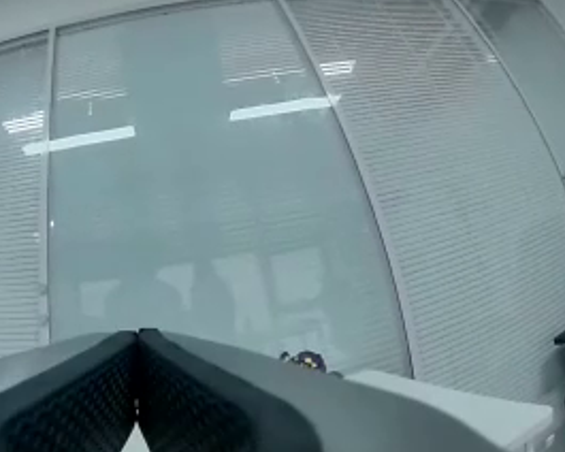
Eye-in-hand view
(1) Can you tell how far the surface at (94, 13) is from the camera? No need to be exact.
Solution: 41 inches
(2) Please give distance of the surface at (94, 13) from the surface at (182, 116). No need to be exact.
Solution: 28 inches
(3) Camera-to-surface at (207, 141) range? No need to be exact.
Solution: 41 inches
